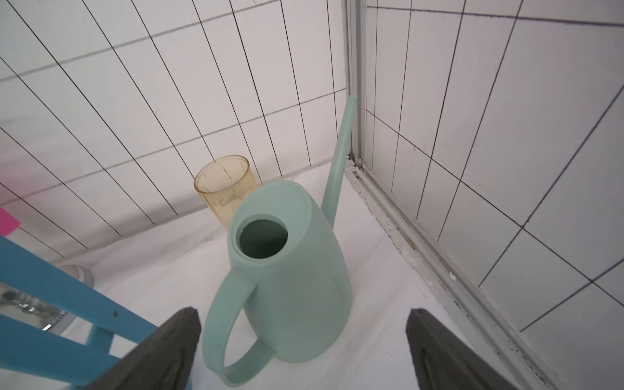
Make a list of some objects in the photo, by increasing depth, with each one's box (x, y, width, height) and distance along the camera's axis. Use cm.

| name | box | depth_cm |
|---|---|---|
| green watering can | [202, 96, 155, 290] | 18.4 |
| yellow transparent cup | [194, 155, 63, 73] | 29.2 |

